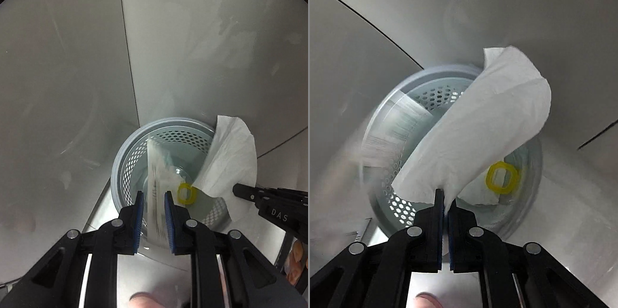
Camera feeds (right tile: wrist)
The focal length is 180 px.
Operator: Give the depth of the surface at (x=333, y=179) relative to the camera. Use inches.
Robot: about 11.8 in
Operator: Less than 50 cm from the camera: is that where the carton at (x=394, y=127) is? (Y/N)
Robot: Y
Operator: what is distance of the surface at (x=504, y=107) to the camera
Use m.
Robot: about 0.100 m
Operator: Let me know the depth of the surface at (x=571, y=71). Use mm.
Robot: about 141 mm
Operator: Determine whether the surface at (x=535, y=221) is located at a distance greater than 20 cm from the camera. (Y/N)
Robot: Y
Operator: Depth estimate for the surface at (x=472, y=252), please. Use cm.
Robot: about 7.1 cm
